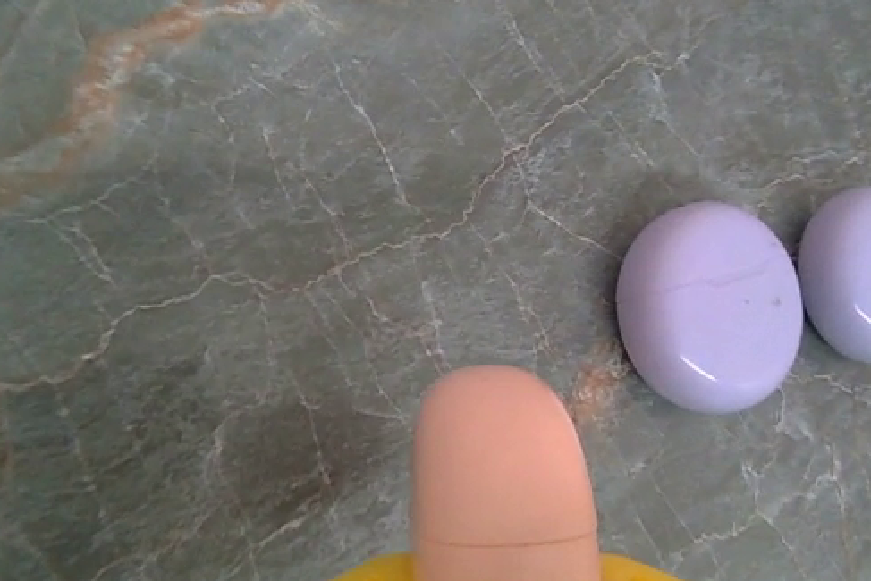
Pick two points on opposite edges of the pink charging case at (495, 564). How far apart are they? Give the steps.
True size ~ 1.9 cm
Opposite edges: (415, 571), (597, 556)
Size in pixels = sqrt((597 - 415)**2 + (571 - 556)**2) = 183 px
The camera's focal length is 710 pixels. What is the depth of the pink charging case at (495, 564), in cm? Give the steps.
Depth = focal length * true size / size in pixels = 710 * 1.9 / 183 = 7.4 cm
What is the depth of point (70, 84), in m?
0.117
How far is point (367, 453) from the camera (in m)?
0.134
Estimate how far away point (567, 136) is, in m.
0.165
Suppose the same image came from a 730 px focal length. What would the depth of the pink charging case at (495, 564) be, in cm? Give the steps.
Depth = focal length * true size / size in pixels = 730 * 1.9 / 183 = 7.6 cm
